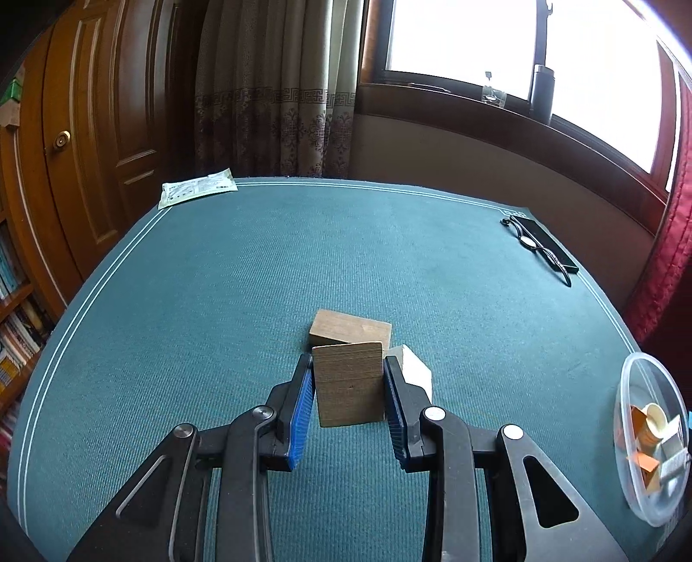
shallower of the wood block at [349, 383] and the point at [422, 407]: point at [422, 407]
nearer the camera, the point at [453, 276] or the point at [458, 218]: point at [453, 276]
